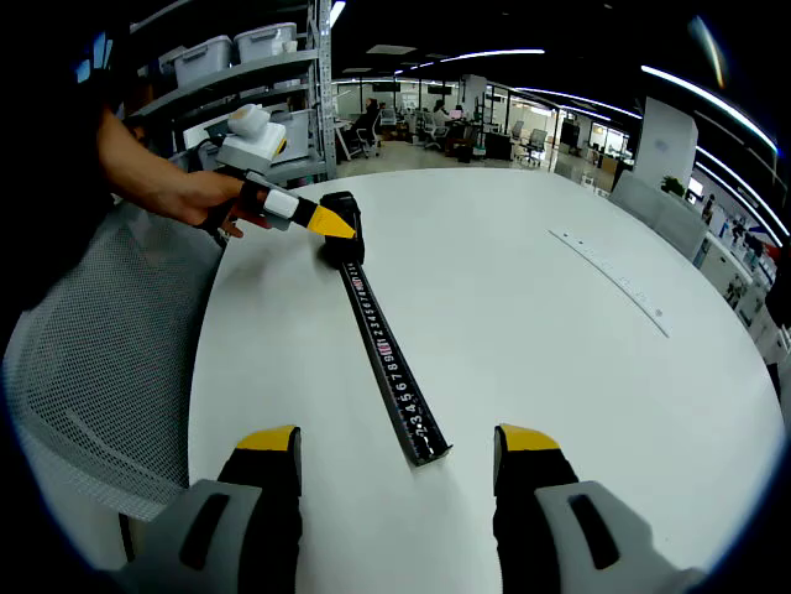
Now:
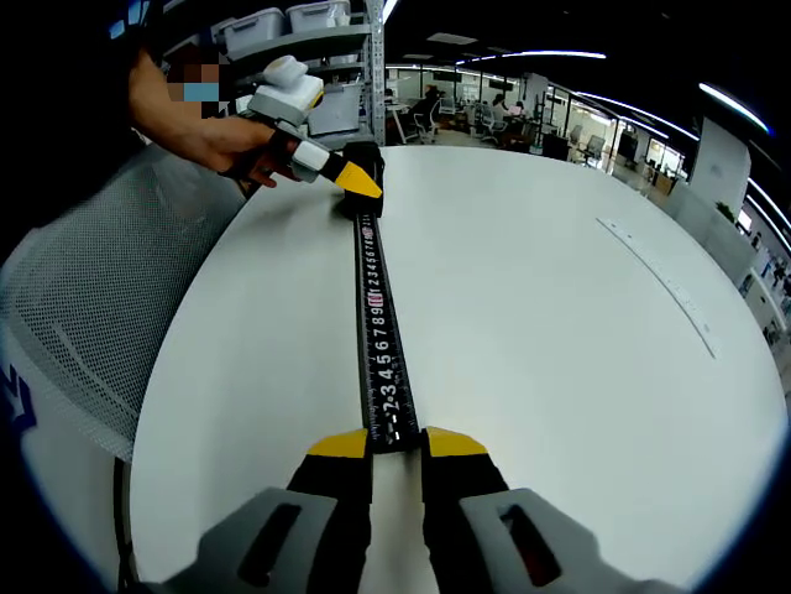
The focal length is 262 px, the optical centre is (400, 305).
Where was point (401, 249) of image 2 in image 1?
[388, 293]
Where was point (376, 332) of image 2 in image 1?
[393, 376]
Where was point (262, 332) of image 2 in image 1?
[289, 388]
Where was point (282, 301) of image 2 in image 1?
[298, 357]
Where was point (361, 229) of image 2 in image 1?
[351, 280]
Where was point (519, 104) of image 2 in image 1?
[459, 107]
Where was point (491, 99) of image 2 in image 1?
[431, 106]
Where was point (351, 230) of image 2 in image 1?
[340, 280]
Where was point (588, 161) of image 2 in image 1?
[532, 154]
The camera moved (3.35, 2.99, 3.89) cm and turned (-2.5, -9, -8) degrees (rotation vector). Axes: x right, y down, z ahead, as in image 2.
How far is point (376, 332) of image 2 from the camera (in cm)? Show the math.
Same point in image 1: (393, 376)
Lens distortion: small
Without the rotation = (393, 376) rotated by (2.5, 9, 8) degrees = (425, 365)
Disparity in x = 425 − 376 = 49 px
Pixels from centre = 425 − 400 = 25 px
Depth = (focal length × move right − pixels from centre × move ahead) ÷ disparity = (262 × 3.35 − 25 × 3.89) ÷ 49 = (877.7 − 97.25) ÷ 49 = 780.45 ÷ 49 = 15.9 cm
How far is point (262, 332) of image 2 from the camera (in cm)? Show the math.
Same point in image 1: (289, 388)
Lens distortion: too large to triangulate
Depth ≈ 17.5 cm
